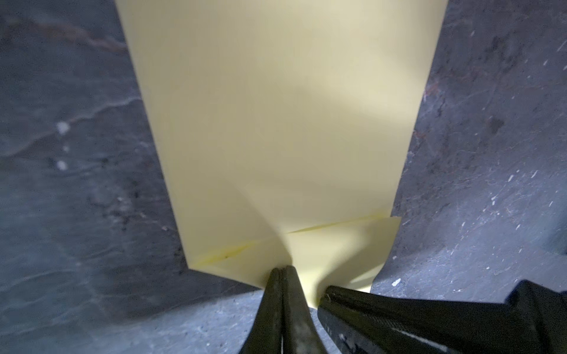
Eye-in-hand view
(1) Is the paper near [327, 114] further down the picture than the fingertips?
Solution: No.
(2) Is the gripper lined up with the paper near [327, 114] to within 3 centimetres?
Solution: No.
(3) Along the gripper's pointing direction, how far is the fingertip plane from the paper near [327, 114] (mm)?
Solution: 13 millimetres.
